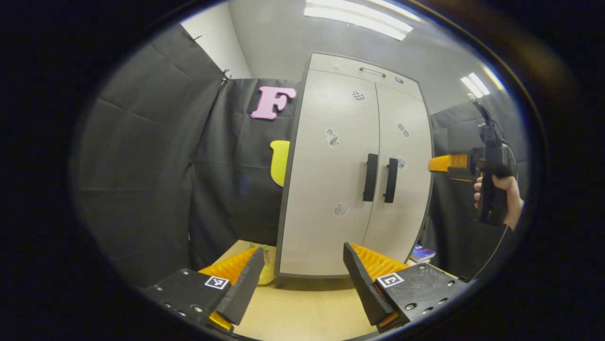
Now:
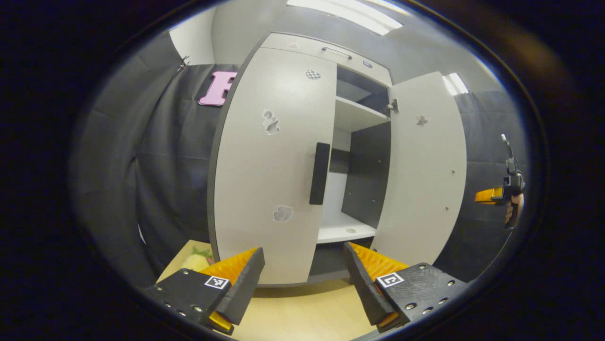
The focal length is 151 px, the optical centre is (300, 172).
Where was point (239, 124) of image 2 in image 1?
[308, 139]
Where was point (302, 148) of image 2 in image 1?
[356, 159]
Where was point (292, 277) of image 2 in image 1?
[339, 269]
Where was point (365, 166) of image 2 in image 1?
hidden
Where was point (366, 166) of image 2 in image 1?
hidden
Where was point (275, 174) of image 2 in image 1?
[337, 179]
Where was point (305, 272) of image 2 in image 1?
hidden
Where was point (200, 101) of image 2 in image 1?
[252, 114]
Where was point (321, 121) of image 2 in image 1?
[369, 135]
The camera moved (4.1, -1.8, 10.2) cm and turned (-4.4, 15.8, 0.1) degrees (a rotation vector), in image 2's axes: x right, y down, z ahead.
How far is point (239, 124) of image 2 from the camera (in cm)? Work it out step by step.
Same point in image 1: (308, 139)
Lens distortion: too large to triangulate
Estimated depth ≈ 29.7 cm
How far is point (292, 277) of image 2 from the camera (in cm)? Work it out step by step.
Same point in image 1: (339, 269)
Lens distortion: too large to triangulate
Estimated depth ≈ 37.2 cm
